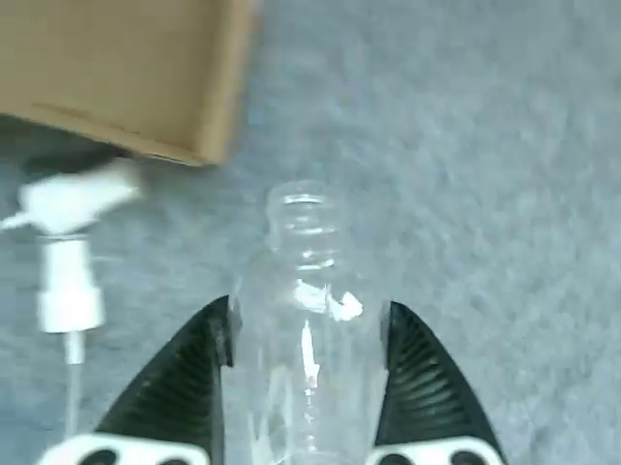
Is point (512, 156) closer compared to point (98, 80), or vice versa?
point (98, 80)

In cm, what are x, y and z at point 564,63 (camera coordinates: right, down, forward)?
(11.7, -8.2, 21.1)

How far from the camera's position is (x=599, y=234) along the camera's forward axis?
230mm

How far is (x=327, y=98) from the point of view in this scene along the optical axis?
20.0cm

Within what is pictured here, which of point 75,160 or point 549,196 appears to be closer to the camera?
point 75,160

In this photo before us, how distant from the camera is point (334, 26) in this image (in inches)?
7.66

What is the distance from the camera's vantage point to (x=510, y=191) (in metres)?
0.219

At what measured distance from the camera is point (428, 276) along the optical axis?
0.222m

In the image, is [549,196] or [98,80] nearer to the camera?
[98,80]

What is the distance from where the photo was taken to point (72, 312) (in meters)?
0.185

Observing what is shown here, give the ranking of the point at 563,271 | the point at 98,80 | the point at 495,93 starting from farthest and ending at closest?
the point at 563,271
the point at 495,93
the point at 98,80

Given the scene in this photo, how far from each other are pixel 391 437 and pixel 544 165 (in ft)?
0.599

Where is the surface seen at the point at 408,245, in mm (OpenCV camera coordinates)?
(43, 6, 217)

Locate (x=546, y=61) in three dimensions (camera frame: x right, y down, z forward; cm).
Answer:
(10.8, -8.2, 20.9)

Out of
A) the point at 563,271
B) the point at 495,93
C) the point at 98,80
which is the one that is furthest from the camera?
the point at 563,271

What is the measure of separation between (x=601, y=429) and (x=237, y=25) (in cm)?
28.4

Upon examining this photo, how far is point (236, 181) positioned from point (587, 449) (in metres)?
0.250

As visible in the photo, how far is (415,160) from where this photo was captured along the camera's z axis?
210mm

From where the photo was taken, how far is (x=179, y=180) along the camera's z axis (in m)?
0.199

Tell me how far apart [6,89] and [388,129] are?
165mm

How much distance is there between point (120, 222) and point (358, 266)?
0.112 meters

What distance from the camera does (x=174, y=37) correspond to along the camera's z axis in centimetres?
18.6

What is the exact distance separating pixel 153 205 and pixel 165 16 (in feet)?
0.264
